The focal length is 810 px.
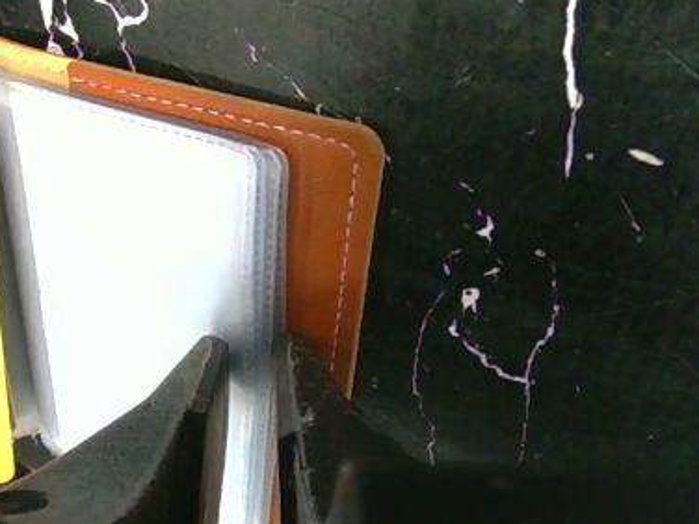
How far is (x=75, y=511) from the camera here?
67mm

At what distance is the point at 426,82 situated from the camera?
11.9 centimetres

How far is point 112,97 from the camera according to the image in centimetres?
14.0

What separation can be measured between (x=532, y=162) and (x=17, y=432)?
0.423 ft

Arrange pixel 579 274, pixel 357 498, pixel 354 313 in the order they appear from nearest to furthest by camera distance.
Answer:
pixel 357 498 → pixel 579 274 → pixel 354 313

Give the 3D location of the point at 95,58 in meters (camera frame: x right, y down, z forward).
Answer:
(-0.046, -0.037, 0.141)

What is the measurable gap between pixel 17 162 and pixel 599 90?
10.4cm

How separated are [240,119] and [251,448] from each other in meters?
0.067

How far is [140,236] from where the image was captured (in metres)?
0.146

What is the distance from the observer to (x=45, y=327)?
6.57 inches

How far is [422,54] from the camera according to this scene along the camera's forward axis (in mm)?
117

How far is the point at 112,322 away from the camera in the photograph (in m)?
0.159

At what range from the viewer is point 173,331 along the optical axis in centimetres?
15.4

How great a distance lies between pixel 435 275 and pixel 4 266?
0.089 metres

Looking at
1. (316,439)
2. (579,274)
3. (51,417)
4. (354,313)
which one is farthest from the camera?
(51,417)

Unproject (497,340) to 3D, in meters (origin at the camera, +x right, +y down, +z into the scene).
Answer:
(0.024, 0.013, 0.136)

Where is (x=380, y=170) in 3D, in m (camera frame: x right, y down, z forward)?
(0.005, -0.015, 0.129)

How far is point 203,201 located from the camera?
13.7cm

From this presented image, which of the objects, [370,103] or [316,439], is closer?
[316,439]

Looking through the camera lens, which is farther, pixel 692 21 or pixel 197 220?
pixel 197 220

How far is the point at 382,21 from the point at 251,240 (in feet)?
0.142

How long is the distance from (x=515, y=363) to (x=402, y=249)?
27 millimetres
